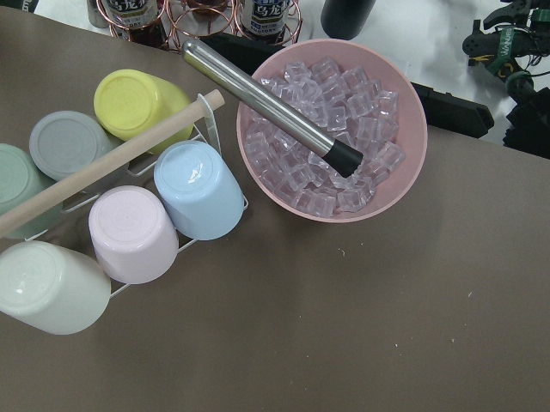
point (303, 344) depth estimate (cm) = 46.0
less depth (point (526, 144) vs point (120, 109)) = point (120, 109)
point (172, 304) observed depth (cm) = 45.5
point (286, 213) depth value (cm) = 48.5
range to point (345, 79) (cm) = 45.2
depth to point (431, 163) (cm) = 51.5
